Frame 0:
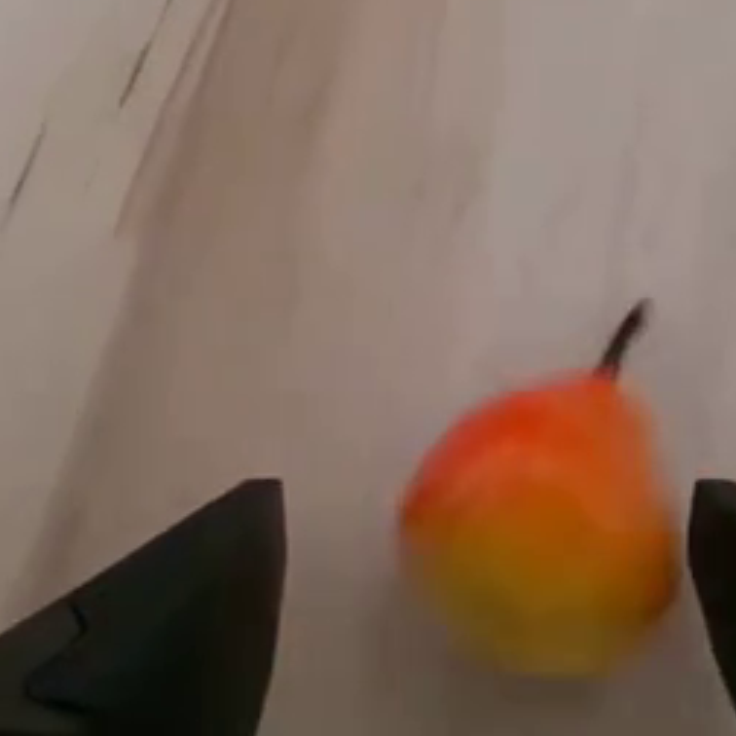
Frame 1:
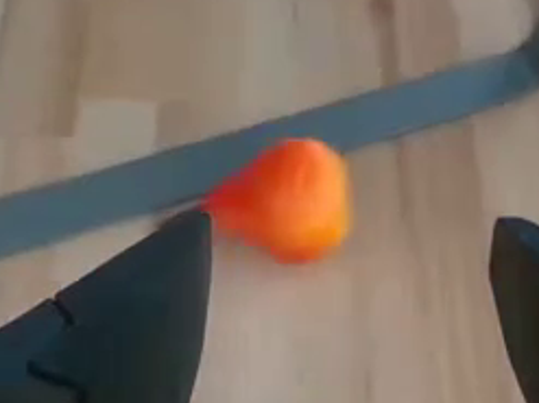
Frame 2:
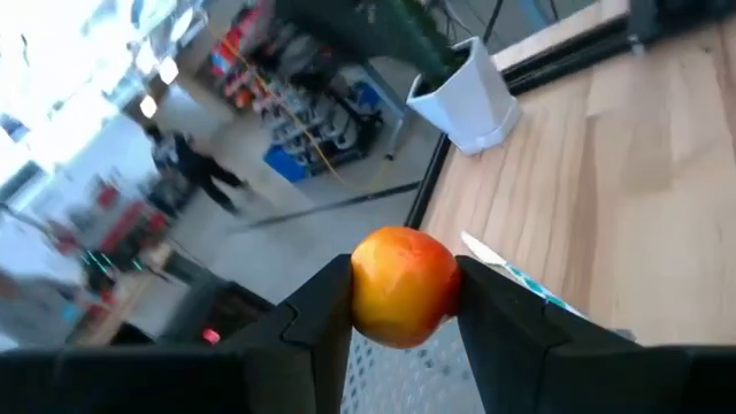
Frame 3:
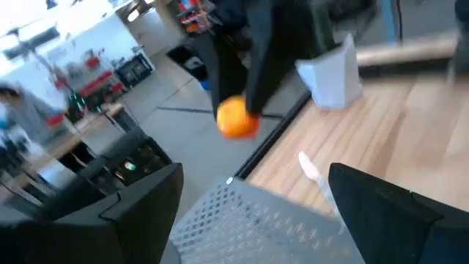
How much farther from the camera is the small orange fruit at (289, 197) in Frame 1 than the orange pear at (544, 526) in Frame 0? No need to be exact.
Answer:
7 cm
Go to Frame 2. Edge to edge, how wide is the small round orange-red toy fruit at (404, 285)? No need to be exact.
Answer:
3 cm
